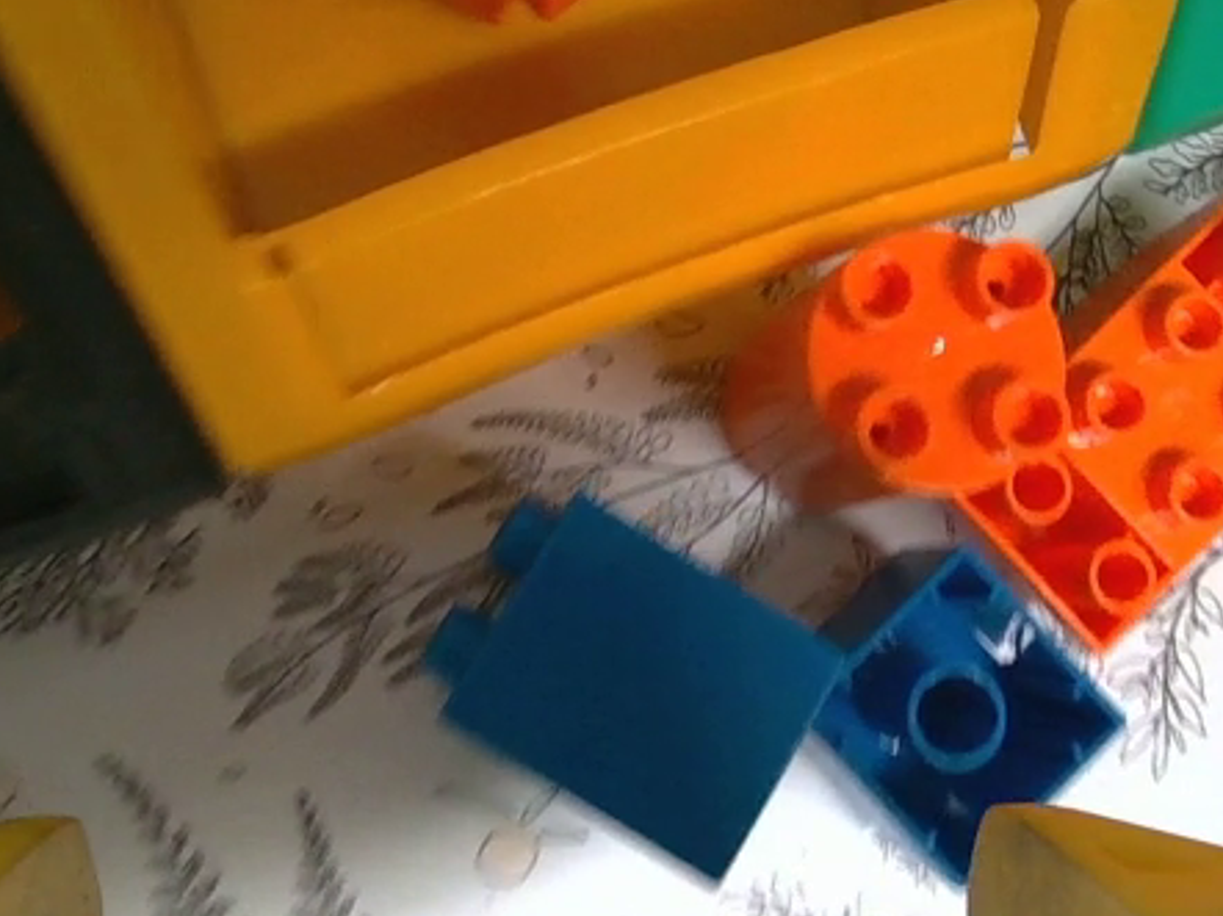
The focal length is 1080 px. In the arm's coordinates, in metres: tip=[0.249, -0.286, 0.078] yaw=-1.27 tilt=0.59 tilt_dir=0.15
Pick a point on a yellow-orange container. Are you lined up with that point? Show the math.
Yellow-orange container: pixel (886, 42)
Spot straight below the gripper: (490, 762)
Offset right in the picture ≈ 0.043 m
Offset up in the picture ≈ 0.083 m
Picture right, in the arm's axes = (cos(yaw), sin(yaw)) = (cos(-1.27), sin(-1.27)) = (0.296, -0.955)
Picture up, in the arm's axes = (-sin(yaw), cos(yaw)) = (0.955, 0.296)
Move = offset right · picture right + offset up · picture up = 0.043 · (0.296, -0.955) + 0.083 · (0.955, 0.296) = (0.092, -0.016) m
New position = tip + move = (0.249, -0.286) + (0.092, -0.016) = (0.341, -0.302) m
Distance to move = √(0.092² + (-0.016)²) = 0.093 m
Lined up (within 0.02 m)? 0.093 ≥ 0.02, so no
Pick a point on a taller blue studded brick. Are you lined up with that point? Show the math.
Taller blue studded brick: pixel (629, 673)
Spot straight below the gripper: (490, 762)
Offset right in the picture ≈ 0.015 m
Offset up in the picture ≈ 0.014 m
Picture right, in the arm's axes = (cos(yaw), sin(yaw)) = (cos(-1.27), sin(-1.27)) = (0.296, -0.955)
Picture up, in the arm's axes = (-sin(yaw), cos(yaw)) = (0.955, 0.296)
Move = offset right · picture right + offset up · picture up = 0.015 · (0.296, -0.955) + 0.014 · (0.955, 0.296) = (0.018, -0.010) m
New position = tip + move = (0.249, -0.286) + (0.018, -0.010) = (0.267, -0.296) m
Distance to move = √(0.018² + (-0.010)²) = 0.021 m
Lined up (within 0.02 m)? 0.021 ≥ 0.02, so no
